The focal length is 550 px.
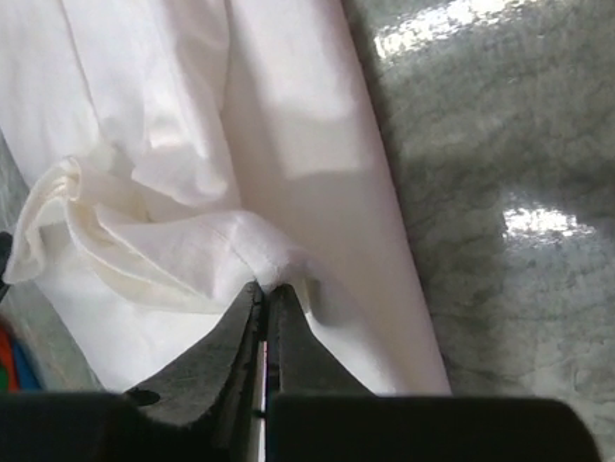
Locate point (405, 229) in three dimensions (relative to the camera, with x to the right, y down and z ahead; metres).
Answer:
(0.032, 0.000, 0.184)

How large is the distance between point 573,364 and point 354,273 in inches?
2.86

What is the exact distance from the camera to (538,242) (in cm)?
15.6

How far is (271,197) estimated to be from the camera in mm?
203

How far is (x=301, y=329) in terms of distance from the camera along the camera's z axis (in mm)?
107

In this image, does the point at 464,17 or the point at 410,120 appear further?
the point at 410,120

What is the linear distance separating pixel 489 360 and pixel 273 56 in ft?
0.402

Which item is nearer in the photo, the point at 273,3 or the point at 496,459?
the point at 496,459

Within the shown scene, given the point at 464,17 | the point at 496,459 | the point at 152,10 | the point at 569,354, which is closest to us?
the point at 496,459

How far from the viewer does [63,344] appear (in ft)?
1.586

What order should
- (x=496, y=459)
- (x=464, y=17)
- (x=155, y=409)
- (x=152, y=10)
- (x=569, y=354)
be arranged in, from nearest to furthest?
(x=496, y=459) → (x=155, y=409) → (x=464, y=17) → (x=569, y=354) → (x=152, y=10)

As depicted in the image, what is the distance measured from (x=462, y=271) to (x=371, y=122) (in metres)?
0.055

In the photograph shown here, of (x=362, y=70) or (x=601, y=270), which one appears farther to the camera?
(x=362, y=70)

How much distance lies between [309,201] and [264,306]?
7.5 cm

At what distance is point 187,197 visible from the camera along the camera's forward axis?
0.676ft

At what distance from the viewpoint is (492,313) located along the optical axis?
176 mm

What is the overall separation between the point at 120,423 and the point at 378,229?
151mm

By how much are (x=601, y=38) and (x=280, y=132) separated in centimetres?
10.0

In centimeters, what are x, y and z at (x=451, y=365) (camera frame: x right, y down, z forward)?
(5.1, 4.8, 19.6)

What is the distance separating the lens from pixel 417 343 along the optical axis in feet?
0.621

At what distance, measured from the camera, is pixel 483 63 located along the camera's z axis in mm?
146

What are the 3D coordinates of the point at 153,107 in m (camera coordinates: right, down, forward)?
(-0.063, -0.050, 0.222)

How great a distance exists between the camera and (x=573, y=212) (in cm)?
14.7
